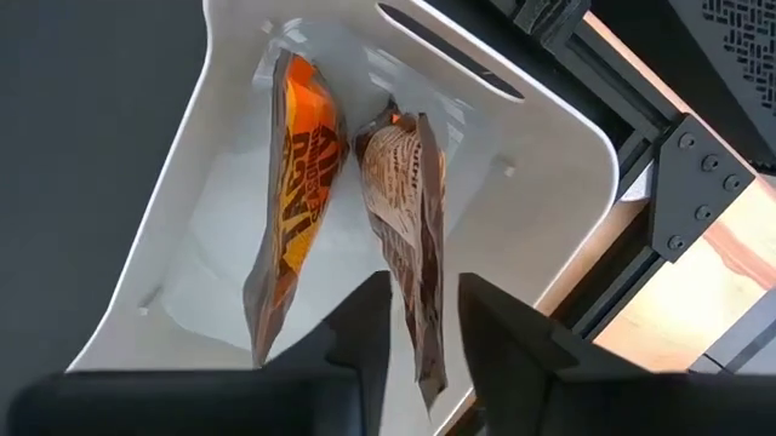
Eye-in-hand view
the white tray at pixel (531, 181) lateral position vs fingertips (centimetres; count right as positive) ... 5.1
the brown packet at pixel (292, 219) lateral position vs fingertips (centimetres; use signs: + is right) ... -3.6
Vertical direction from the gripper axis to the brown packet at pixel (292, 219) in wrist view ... up
